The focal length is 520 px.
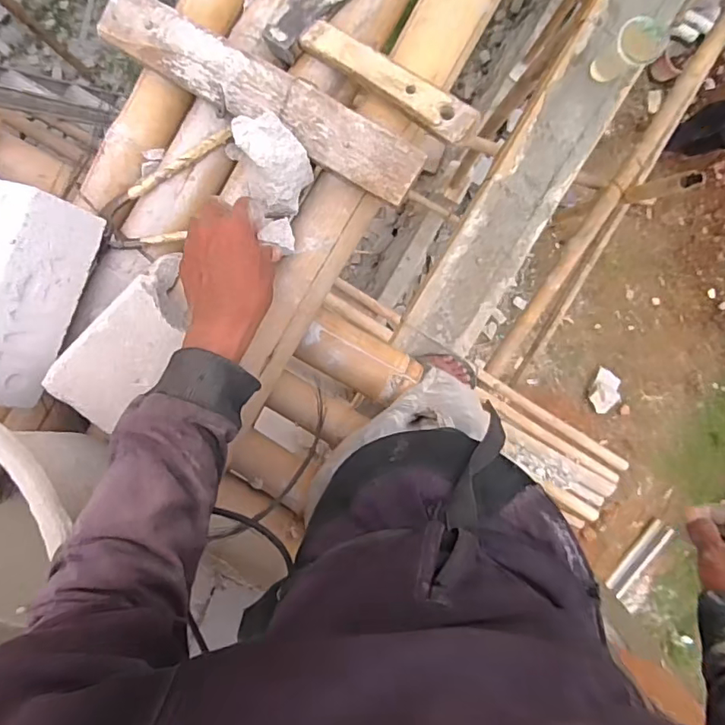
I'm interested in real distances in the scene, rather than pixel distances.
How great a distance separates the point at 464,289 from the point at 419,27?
0.778 meters

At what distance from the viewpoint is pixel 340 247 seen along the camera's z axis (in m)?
0.536

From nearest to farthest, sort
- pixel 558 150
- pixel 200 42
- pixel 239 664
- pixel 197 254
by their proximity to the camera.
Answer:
1. pixel 239 664
2. pixel 197 254
3. pixel 200 42
4. pixel 558 150

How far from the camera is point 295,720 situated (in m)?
0.160

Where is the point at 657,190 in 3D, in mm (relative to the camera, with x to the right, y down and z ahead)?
(1136, -670, 2060)

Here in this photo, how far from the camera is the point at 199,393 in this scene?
37.2 cm

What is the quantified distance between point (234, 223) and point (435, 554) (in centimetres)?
28.9

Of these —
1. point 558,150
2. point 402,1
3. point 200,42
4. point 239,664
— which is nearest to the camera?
point 239,664

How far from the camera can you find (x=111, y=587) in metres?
0.307

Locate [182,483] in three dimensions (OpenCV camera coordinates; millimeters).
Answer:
(-122, 81, 350)

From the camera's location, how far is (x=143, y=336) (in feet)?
1.467

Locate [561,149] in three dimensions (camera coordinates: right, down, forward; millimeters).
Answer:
(456, -494, 1212)

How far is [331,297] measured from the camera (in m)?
2.083

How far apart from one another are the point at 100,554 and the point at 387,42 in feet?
1.792

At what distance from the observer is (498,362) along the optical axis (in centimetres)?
228.1

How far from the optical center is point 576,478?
2.299 meters

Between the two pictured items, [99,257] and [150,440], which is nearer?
[150,440]

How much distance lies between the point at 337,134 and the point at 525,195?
87.6 cm

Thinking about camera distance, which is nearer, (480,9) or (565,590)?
(565,590)

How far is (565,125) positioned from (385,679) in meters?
1.292

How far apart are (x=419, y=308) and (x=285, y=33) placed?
32.60 inches

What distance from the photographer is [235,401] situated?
399mm

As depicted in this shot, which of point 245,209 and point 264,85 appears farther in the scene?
point 264,85
